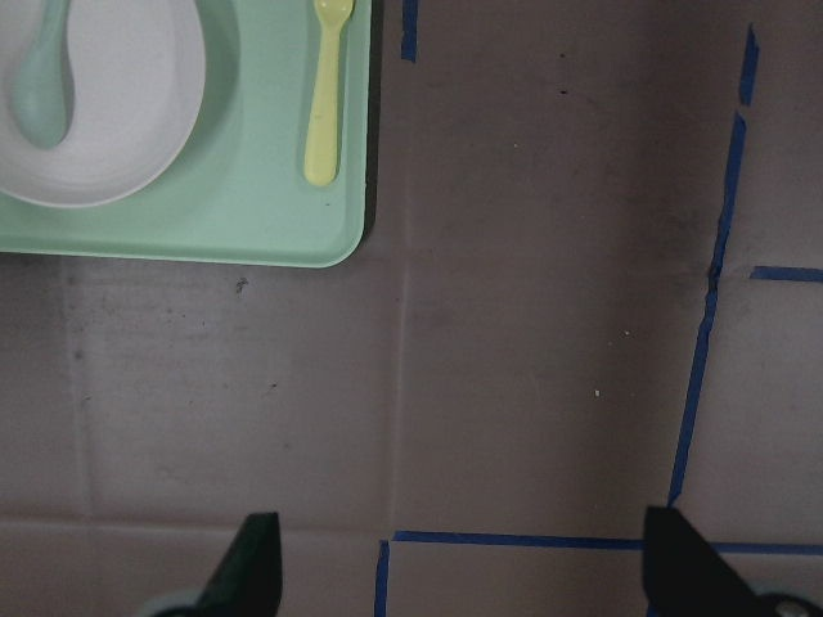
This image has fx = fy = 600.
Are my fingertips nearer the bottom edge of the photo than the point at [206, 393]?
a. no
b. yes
b
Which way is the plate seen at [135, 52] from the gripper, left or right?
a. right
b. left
b
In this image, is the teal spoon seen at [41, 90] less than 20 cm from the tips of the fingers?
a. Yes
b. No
b
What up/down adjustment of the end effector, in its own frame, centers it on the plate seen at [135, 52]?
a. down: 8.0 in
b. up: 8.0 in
b
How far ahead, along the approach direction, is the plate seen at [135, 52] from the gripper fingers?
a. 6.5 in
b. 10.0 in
b
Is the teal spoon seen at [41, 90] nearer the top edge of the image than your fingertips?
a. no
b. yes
b
